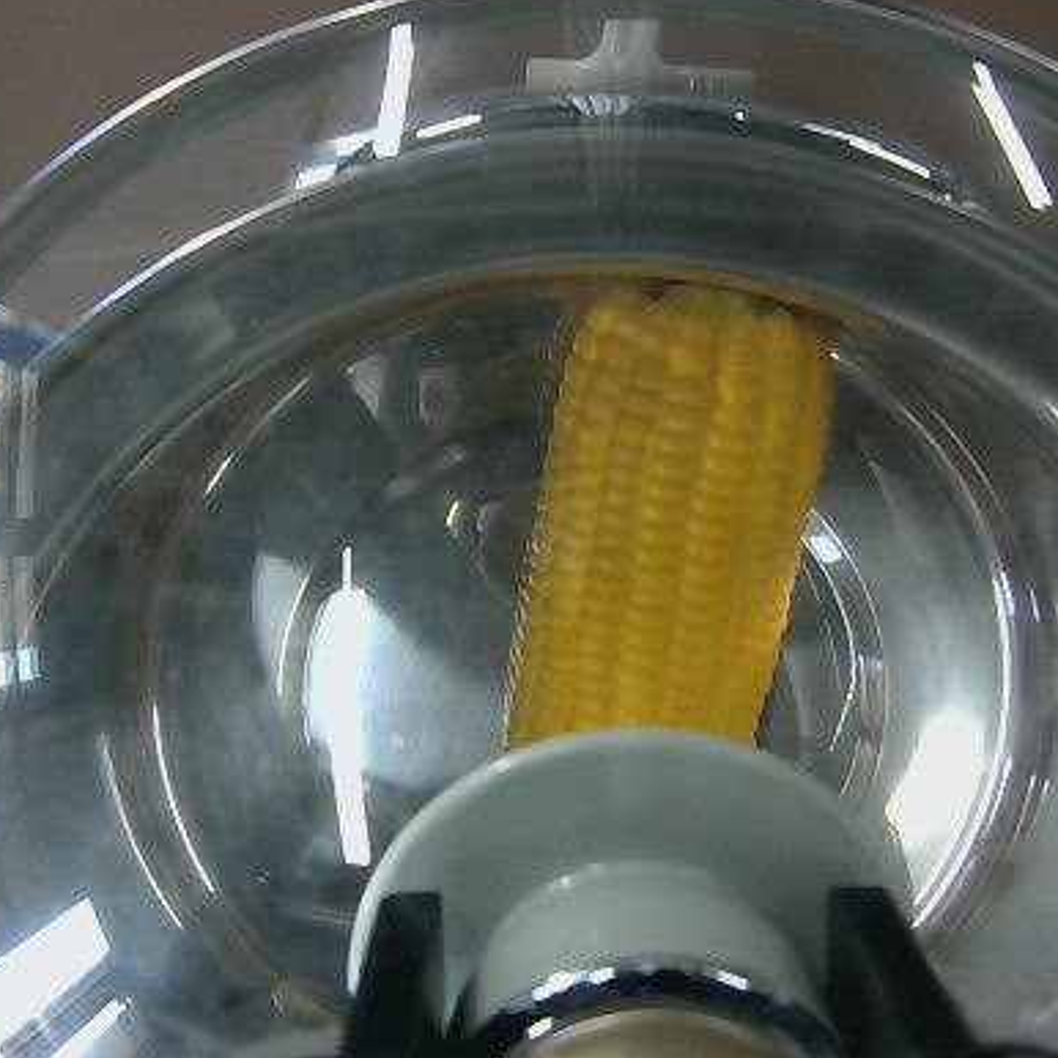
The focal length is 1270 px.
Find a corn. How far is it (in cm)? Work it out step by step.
Position in the image: (700, 393)
Opposite edges: (540, 502), (796, 550)
Apparent size = √((796 − 540)² + (550 − 502)²) = 260 px
Actual size ≈ 4.7 cm
Depth = focal length × actual size / apparent size = 1270 × 4.7 / 260 = 23.0 cm
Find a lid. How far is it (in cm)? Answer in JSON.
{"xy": [143, 626], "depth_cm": 24.1}
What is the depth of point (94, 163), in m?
0.176
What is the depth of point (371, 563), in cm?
28.4
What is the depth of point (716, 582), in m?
0.223
